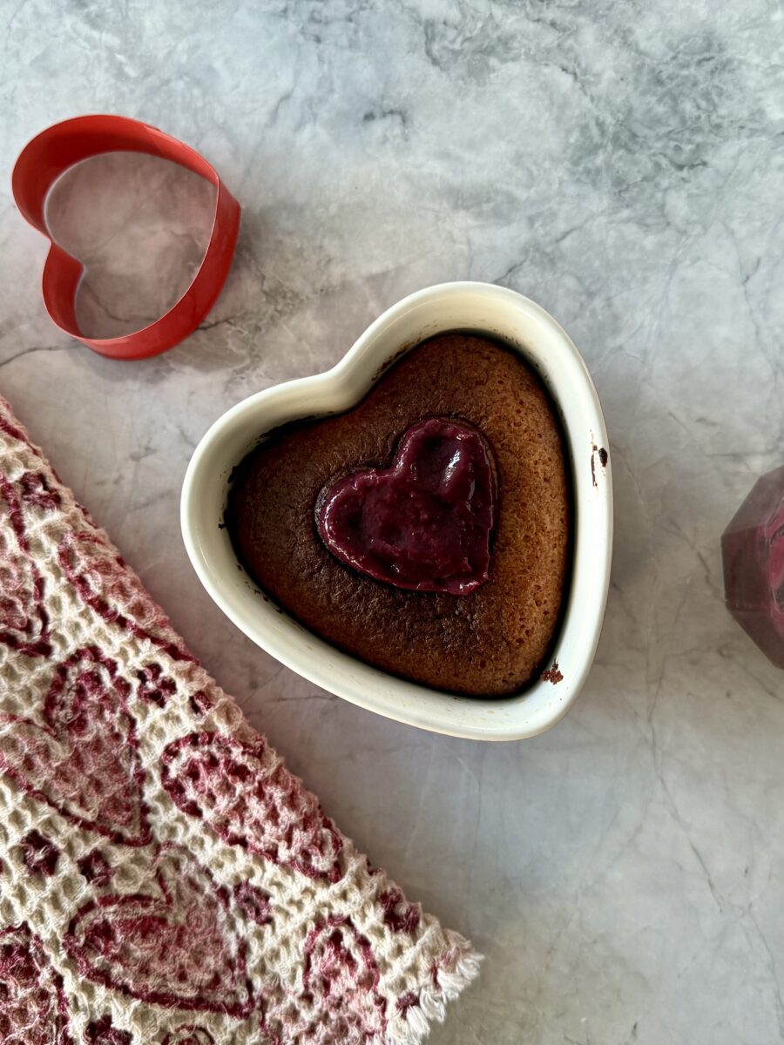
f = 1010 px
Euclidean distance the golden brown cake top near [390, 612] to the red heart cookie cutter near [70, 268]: 4.8 in.
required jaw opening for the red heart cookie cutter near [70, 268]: 2.4 in.
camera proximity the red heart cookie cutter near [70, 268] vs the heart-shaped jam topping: The heart-shaped jam topping.
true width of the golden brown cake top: 3.1 in.
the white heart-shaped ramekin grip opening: 3.8 in.
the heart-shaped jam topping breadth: 1.6 in.
